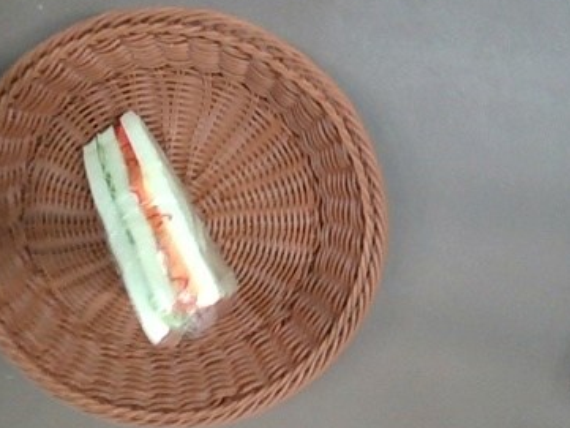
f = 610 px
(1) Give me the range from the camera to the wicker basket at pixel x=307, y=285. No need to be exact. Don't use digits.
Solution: Forty-six centimetres.
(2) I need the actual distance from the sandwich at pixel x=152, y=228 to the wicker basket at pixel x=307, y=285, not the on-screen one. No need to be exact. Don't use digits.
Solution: Fifteen centimetres.
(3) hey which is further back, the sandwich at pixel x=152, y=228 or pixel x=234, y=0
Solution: Pixel x=234, y=0.
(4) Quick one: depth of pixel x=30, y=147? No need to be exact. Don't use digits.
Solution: Forty-one centimetres.
